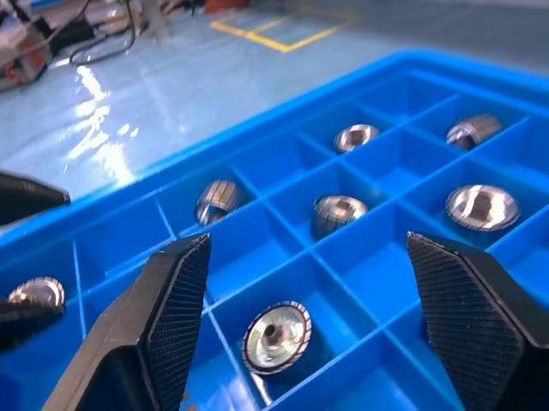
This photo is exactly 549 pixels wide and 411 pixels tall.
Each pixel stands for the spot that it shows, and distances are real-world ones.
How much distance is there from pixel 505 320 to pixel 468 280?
0.039 ft

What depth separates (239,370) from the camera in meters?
0.147

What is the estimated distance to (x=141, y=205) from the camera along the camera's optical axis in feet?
0.706

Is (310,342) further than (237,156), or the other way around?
(237,156)

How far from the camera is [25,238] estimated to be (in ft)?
0.631

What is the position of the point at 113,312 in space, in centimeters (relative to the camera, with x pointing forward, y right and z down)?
(6.6, -3.1, 2.1)

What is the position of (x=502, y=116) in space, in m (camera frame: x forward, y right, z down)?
(0.216, 0.149, -0.057)

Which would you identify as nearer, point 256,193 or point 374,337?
point 374,337

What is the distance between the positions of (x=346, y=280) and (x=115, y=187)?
0.488 feet

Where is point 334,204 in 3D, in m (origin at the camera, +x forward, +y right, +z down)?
(0.203, 0.038, 0.000)

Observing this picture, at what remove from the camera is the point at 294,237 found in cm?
18.6

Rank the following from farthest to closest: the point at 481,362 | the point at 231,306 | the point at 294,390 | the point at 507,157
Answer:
the point at 507,157 → the point at 231,306 → the point at 294,390 → the point at 481,362

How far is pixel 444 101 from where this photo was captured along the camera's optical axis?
238 millimetres

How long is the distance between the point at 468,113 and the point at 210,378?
233 millimetres

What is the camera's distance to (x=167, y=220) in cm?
23.0

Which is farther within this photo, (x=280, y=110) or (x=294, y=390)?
(x=280, y=110)

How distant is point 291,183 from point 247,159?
0.150ft

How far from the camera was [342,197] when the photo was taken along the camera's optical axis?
8.18 inches

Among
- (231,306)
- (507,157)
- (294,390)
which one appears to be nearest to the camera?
(294,390)

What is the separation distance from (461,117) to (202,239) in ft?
0.731

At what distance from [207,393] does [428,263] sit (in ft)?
0.410

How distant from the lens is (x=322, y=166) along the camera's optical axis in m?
0.218

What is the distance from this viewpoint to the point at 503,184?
7.23 inches
